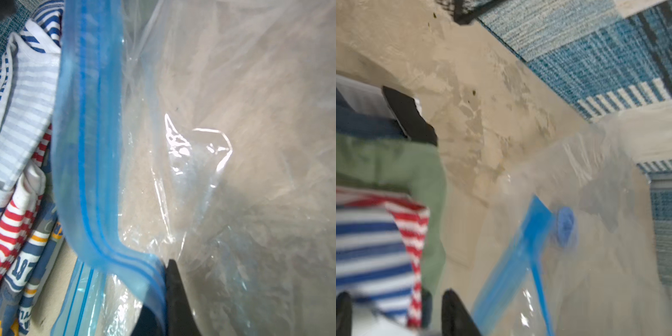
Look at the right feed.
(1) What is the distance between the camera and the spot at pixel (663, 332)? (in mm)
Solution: 736
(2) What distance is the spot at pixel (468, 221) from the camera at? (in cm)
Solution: 27
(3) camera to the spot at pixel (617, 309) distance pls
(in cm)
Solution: 55
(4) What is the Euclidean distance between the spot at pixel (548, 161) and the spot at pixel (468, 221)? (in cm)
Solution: 18
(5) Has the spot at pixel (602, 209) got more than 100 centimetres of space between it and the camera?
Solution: No
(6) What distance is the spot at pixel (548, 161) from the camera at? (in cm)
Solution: 42
